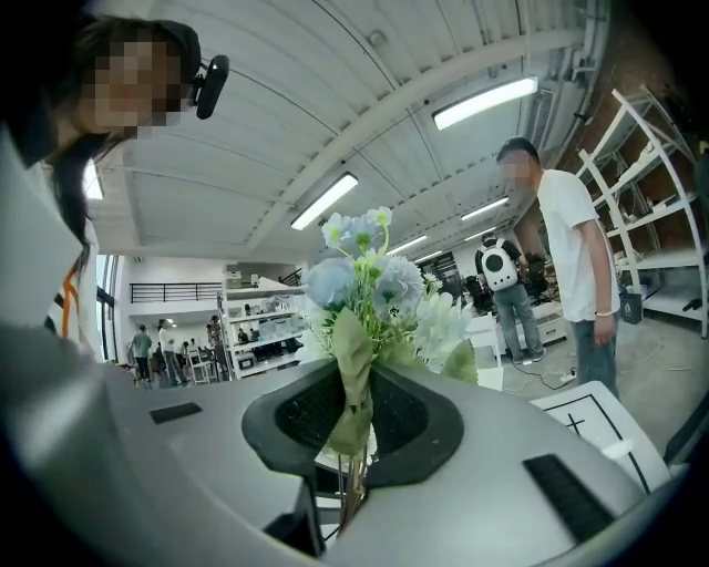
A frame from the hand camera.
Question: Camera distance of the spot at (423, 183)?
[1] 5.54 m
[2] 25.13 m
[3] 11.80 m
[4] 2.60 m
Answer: 4

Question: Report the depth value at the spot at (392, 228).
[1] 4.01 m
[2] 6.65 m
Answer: 1

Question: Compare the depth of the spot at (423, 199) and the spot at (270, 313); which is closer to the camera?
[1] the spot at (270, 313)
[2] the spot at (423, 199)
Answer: 1

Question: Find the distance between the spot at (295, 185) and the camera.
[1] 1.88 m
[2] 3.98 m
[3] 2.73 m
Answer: 1

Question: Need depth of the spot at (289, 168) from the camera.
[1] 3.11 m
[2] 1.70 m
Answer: 2

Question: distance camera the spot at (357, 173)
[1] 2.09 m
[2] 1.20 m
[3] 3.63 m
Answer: 1

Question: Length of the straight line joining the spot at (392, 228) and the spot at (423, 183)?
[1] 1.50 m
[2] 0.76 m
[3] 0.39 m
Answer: 1

